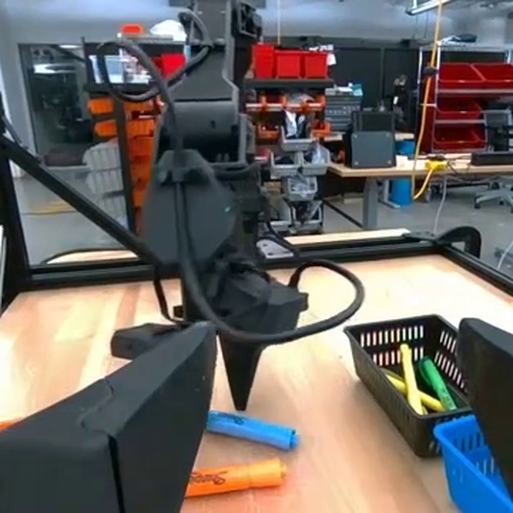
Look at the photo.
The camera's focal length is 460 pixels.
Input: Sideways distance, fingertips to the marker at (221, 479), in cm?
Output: left 6.1
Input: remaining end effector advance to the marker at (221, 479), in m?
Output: 0.167
